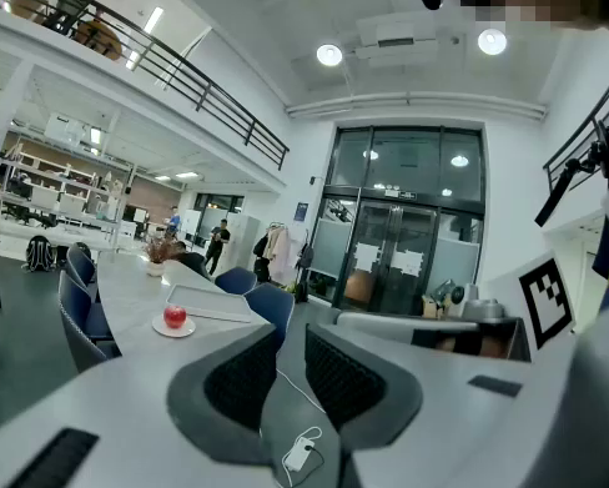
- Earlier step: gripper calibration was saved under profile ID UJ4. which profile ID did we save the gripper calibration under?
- UJ4
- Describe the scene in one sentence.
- A fisheye view from behind two dark gripper fingers shows a high-ceilinged workspace with tables, blue chairs, a red apple on a plate, people in the background and tall glass doors.
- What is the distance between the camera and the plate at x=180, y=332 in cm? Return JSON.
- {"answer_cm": 53}
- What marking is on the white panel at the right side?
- Black-and-white square fiducial marker
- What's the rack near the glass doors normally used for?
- It's for hanging clothes such as coats and jackets.
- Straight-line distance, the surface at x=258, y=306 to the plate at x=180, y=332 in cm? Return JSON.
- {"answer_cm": 65}
